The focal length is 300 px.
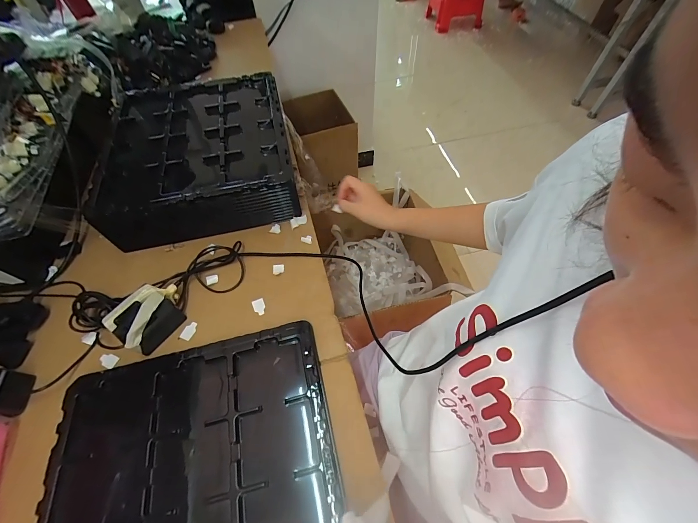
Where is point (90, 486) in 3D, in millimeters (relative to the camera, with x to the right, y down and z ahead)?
(-380, 330, 447)

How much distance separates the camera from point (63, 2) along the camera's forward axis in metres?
0.95

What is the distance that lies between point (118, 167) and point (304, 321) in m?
0.43

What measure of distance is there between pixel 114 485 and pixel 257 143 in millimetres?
633

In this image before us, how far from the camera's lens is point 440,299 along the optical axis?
0.79 metres

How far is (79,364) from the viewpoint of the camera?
44.7 cm

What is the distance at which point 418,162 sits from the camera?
168.2 cm

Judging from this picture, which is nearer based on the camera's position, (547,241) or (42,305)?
(547,241)

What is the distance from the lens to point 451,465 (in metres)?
0.34

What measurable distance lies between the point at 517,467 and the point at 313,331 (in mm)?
290

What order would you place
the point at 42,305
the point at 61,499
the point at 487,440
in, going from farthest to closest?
the point at 42,305 → the point at 61,499 → the point at 487,440

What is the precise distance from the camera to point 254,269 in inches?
20.82

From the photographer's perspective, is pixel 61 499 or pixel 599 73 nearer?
pixel 61 499

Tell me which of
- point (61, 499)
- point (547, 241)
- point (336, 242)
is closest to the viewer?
point (547, 241)

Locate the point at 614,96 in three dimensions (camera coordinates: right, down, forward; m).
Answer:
(1.438, -0.892, 1.648)

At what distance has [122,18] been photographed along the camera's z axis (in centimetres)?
93.8

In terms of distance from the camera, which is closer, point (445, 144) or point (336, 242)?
point (336, 242)

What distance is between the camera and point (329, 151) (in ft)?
4.05

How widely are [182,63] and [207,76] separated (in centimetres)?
7.6

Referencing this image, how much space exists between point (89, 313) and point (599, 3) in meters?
2.96

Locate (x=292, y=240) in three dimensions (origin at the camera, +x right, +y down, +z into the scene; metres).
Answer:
(-0.102, -0.038, 0.555)

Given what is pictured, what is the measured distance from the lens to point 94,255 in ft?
1.77

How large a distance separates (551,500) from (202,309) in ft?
1.56
